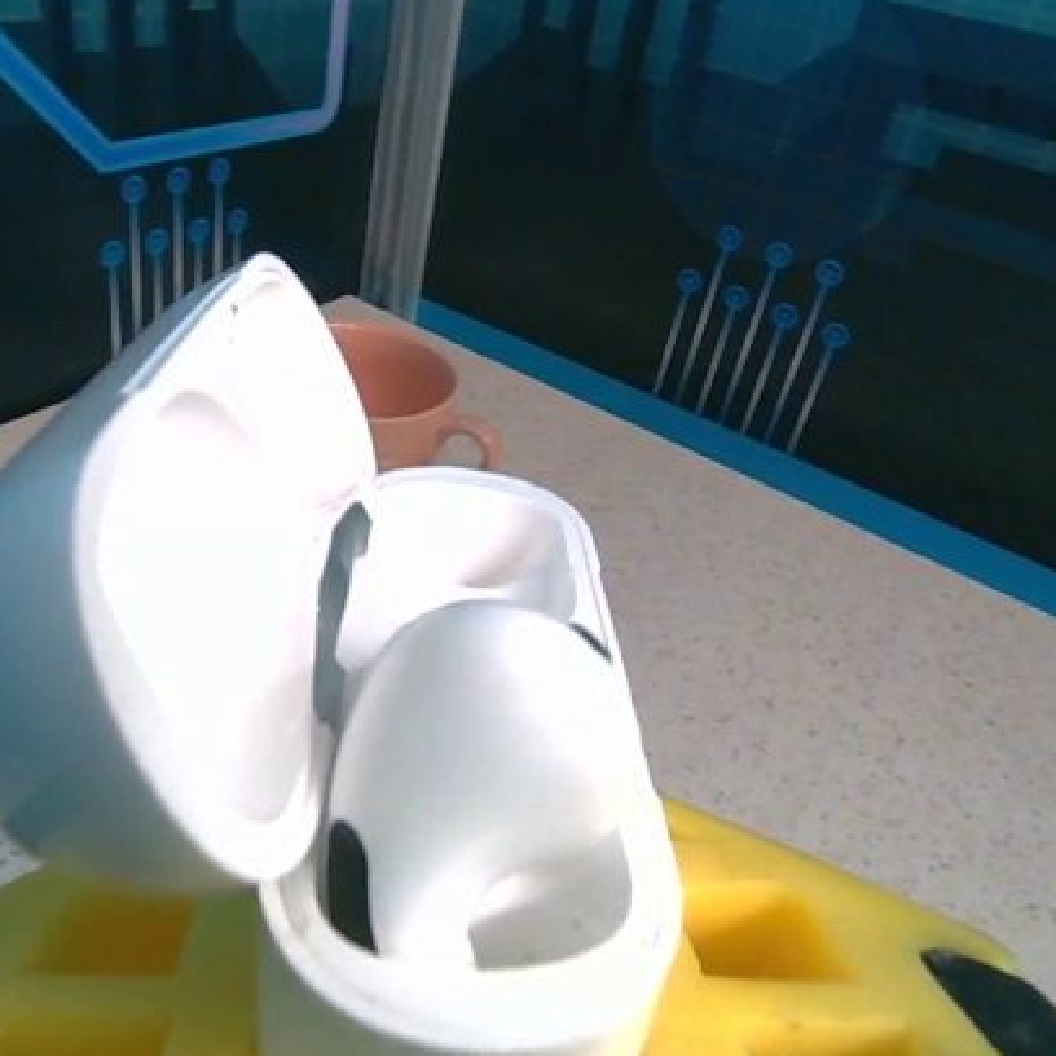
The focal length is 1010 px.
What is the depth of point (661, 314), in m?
0.758
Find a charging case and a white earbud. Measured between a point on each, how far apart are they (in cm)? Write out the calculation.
Charging case: at (221, 454), depth ~ 6.4 cm
White earbud: at (438, 803), depth ~ 5.3 cm
Gap across the image ~ 2.3 cm
Depth gap = 6.4 - 5.3 = 1.1 cm
Distance = sqrt(gap across the image**2 + depth gap**2) = sqrt(2.3**2 + 1.1**2) = 2.5 cm
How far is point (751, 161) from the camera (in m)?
0.677
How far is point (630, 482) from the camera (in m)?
0.660
